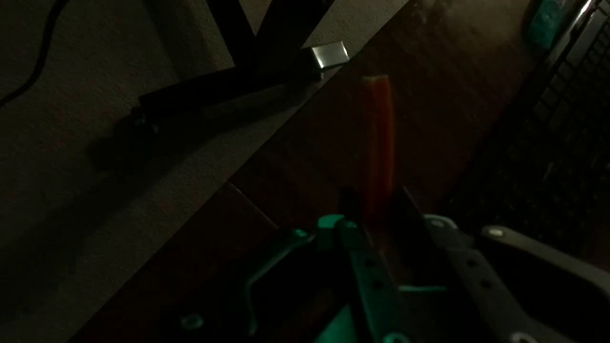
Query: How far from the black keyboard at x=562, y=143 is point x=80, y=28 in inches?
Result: 44.1 in
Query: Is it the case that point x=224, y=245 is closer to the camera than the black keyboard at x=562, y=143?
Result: Yep
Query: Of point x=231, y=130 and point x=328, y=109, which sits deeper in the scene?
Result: Point x=231, y=130
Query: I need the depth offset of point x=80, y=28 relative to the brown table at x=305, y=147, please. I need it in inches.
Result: 26.7 in
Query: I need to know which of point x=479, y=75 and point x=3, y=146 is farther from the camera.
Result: Point x=3, y=146
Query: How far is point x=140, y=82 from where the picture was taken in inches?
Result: 38.8 in
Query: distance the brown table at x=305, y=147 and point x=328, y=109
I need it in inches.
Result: 1.6 in
